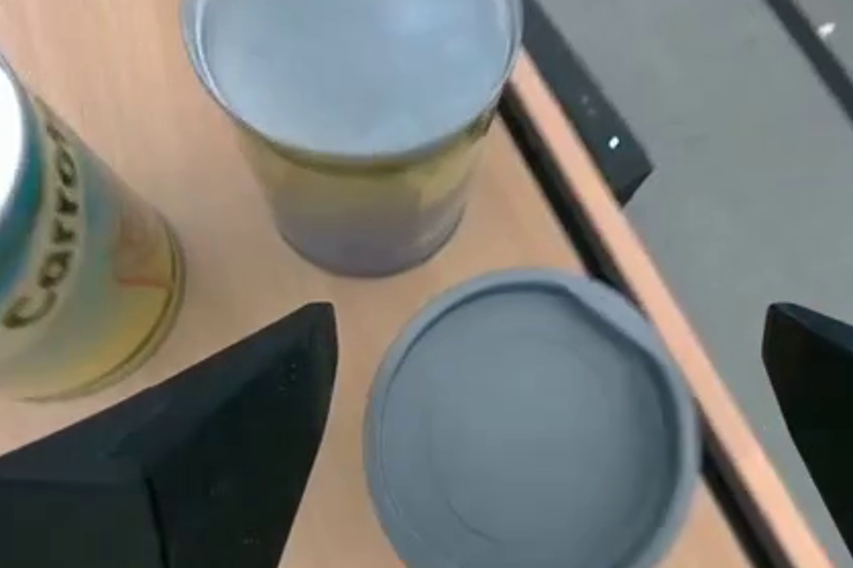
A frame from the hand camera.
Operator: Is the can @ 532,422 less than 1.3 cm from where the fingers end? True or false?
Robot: false
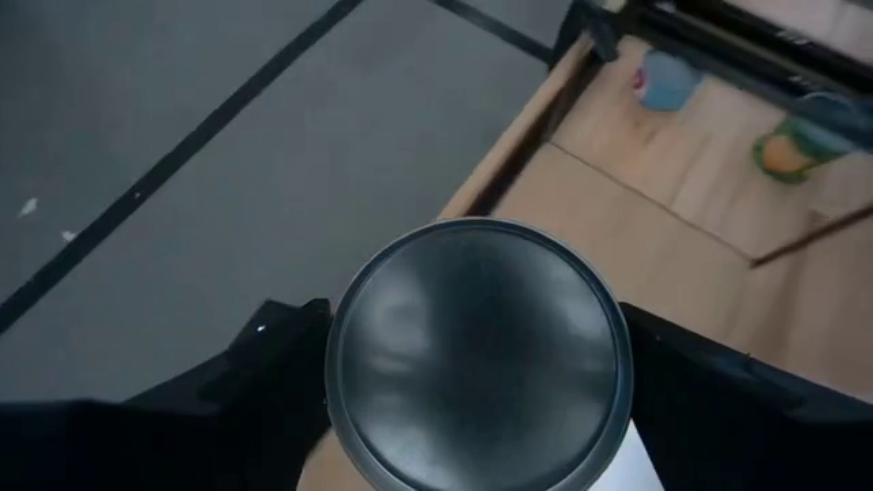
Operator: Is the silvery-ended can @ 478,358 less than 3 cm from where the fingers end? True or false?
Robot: true
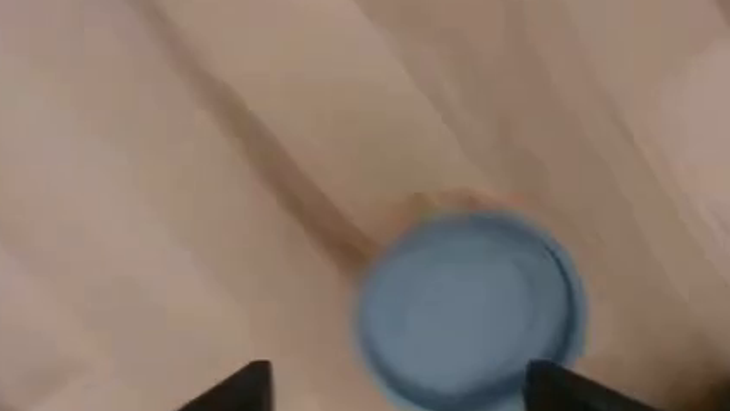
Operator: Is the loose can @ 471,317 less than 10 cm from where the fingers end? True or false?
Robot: true
